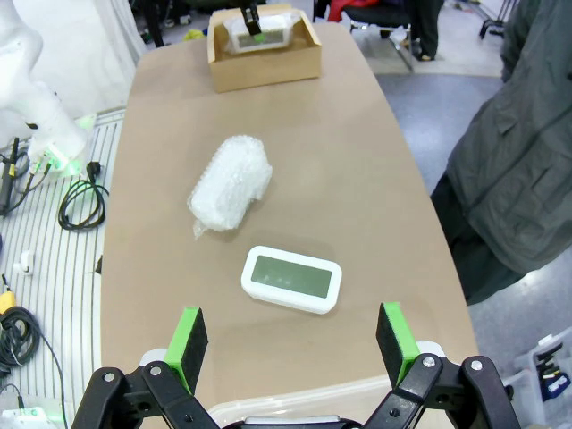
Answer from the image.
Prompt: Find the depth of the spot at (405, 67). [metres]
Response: 2.11 metres.

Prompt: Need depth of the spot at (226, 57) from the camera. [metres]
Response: 0.74 metres.

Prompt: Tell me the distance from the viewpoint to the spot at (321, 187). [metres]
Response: 0.56 metres.

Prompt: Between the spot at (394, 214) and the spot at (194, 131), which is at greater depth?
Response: The spot at (194, 131).

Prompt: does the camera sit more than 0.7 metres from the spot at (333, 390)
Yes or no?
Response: No.

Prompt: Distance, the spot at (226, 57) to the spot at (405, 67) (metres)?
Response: 1.86 metres.

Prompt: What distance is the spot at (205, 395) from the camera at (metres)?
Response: 0.41 metres.

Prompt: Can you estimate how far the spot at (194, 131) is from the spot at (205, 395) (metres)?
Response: 0.50 metres.

